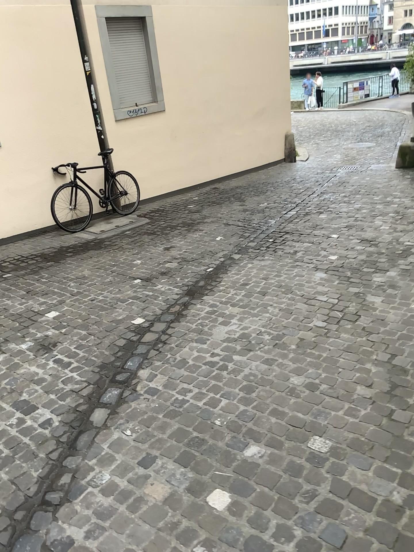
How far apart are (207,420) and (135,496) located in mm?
560

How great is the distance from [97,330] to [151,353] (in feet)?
2.04

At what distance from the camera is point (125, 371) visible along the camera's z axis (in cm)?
298

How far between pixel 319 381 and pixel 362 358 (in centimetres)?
39

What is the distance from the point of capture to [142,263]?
4965mm

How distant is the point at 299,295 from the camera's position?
3820 mm

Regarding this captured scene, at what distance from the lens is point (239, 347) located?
10.2 ft

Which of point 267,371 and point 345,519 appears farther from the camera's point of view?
point 267,371

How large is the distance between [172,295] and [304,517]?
251 centimetres

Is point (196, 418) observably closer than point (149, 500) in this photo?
No

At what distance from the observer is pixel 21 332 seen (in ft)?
11.7

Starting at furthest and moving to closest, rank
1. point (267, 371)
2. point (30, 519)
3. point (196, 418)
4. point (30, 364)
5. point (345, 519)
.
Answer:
1. point (30, 364)
2. point (267, 371)
3. point (196, 418)
4. point (30, 519)
5. point (345, 519)

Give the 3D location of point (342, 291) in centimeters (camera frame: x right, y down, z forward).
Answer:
(114, 18, 382)

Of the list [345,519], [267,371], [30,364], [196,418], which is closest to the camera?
[345,519]

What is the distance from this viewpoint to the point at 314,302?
3.68 meters

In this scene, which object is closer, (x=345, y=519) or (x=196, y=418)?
(x=345, y=519)

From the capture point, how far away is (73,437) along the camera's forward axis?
7.95 feet

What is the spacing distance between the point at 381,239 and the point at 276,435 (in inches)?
126

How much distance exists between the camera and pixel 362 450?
2102 mm

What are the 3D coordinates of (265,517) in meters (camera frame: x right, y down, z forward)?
(0.23, 0.98, 1.82)

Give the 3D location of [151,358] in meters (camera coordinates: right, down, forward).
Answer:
(-0.37, 0.59, 3.10)

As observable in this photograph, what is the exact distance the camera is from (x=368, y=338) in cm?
307

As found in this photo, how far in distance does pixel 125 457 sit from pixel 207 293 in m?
2.01
